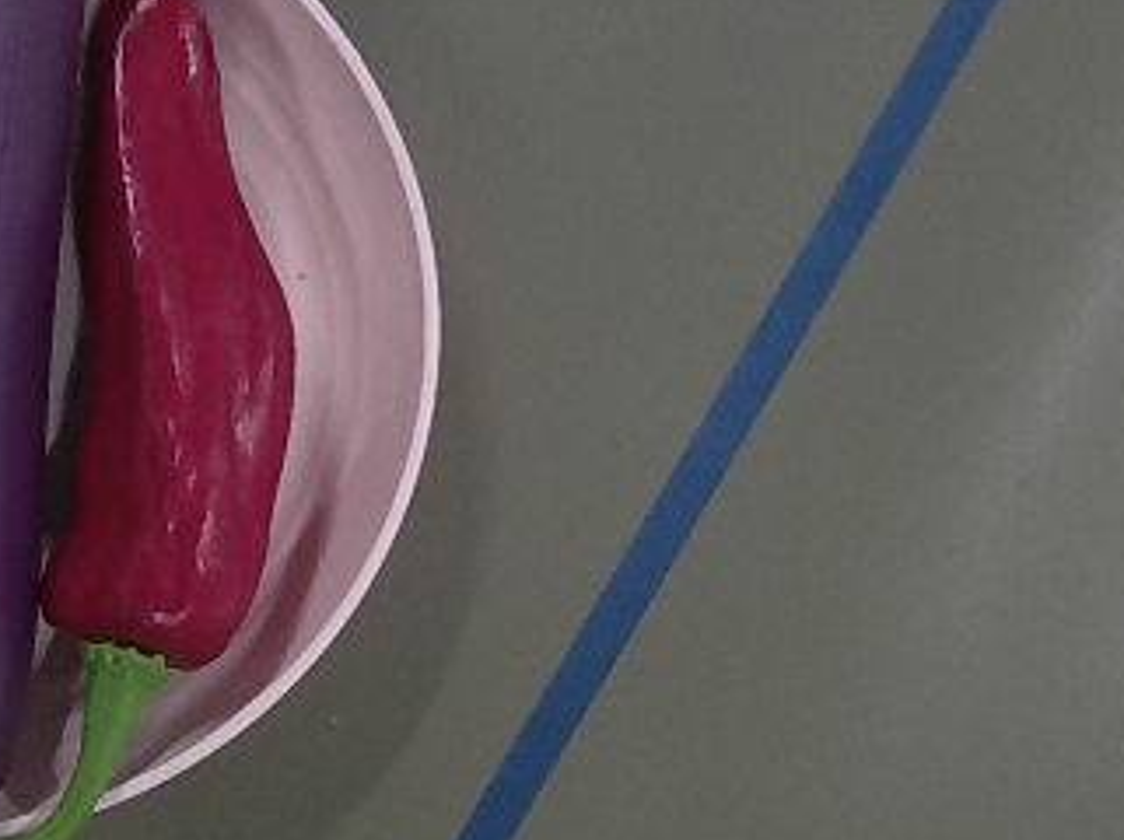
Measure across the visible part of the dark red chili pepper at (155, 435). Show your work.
Physical span ≈ 14.2 cm
Edge pixels: (96, 801), (216, 69)
Apparent span = √((216 − 96)² + (801 − 69)²) = 742 px
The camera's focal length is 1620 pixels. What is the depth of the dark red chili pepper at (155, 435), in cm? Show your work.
Distance = focal length × physical span ÷ apparent span = 1620 × 14.2 ÷ 742 = 31.0 cm
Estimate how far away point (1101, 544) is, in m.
0.355
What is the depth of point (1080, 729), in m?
0.352
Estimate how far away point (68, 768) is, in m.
0.319
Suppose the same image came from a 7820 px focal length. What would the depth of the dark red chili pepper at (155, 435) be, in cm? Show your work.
Distance = focal length × physical span ÷ apparent span = 7820 × 14.2 ÷ 742 = 149.7 cm
